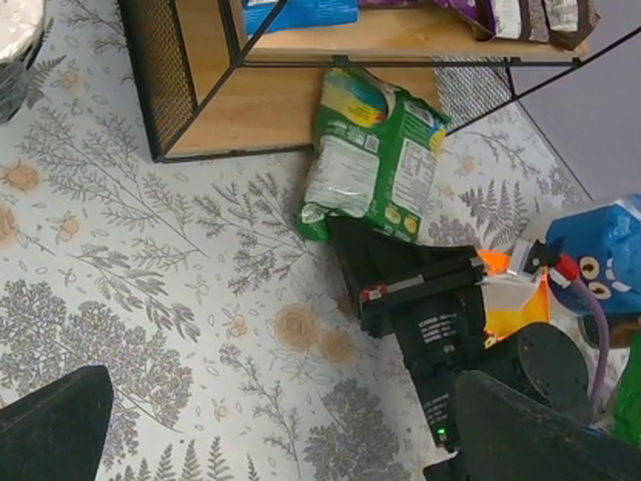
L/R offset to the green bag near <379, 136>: 0.078 metres to the right
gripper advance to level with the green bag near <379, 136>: 0.359 metres
